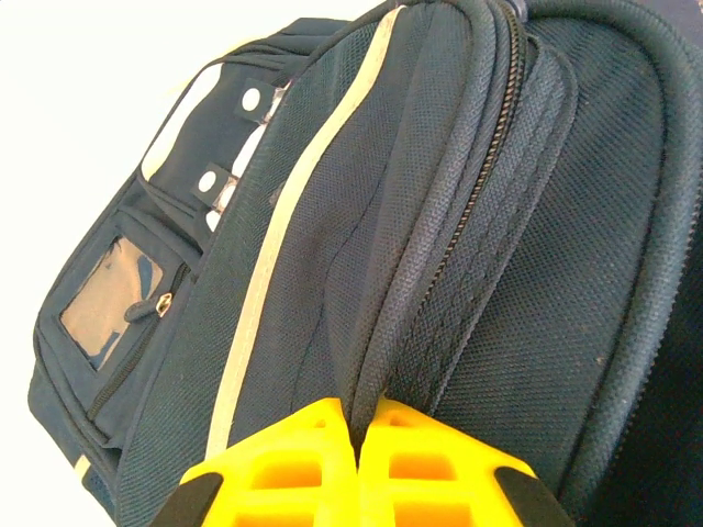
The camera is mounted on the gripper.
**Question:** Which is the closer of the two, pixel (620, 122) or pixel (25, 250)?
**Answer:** pixel (620, 122)

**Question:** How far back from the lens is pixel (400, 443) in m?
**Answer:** 0.072 meters

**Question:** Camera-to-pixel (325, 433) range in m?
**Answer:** 0.075 meters

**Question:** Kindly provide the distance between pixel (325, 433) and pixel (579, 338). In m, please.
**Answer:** 0.049 meters

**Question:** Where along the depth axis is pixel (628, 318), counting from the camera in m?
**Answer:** 0.075 meters

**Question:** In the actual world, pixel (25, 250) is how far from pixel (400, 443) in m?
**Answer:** 0.456 meters

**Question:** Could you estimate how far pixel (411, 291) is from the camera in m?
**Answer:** 0.081 meters

